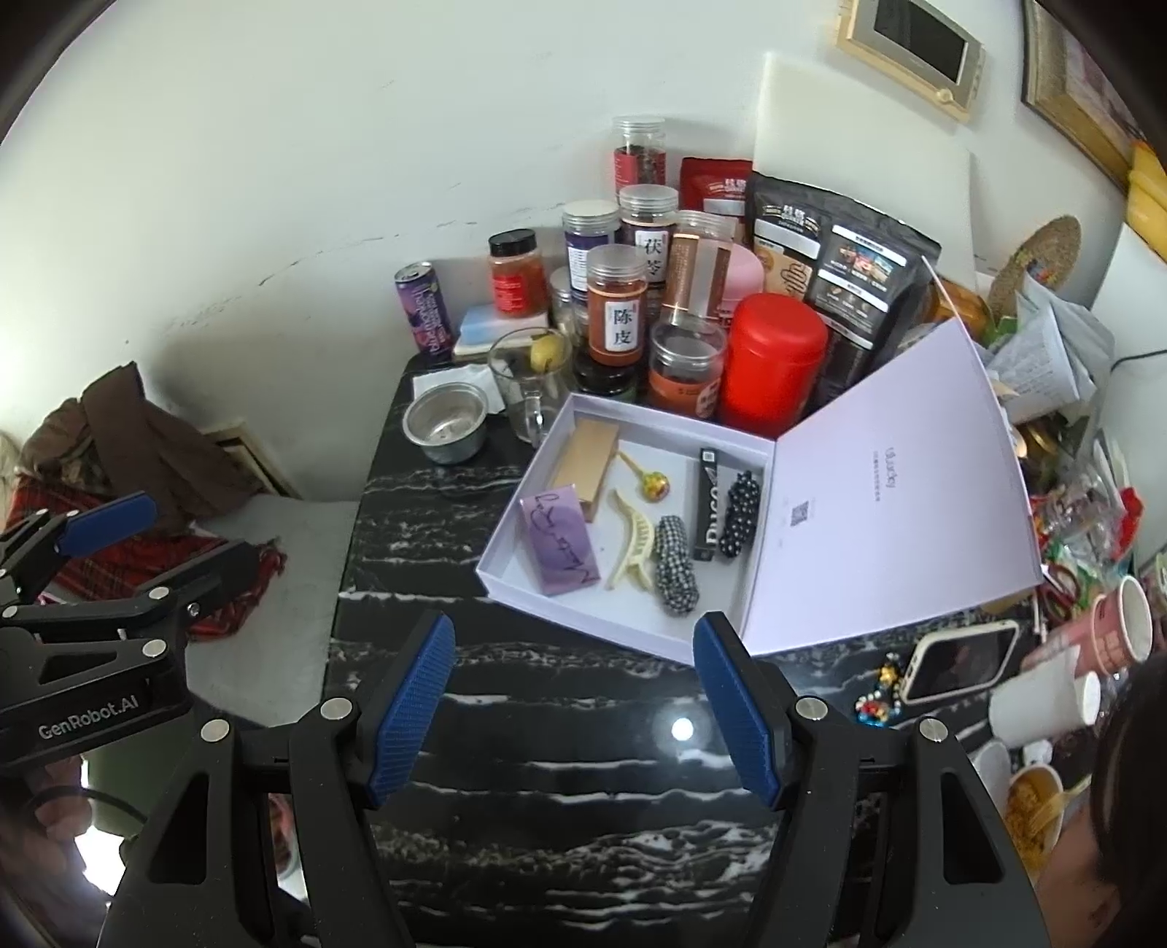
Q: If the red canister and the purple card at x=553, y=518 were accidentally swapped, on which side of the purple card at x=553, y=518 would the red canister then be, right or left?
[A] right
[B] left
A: B
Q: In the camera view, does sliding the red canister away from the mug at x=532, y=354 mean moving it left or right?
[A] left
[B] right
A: B
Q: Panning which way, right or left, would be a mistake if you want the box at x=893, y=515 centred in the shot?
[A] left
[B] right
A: A
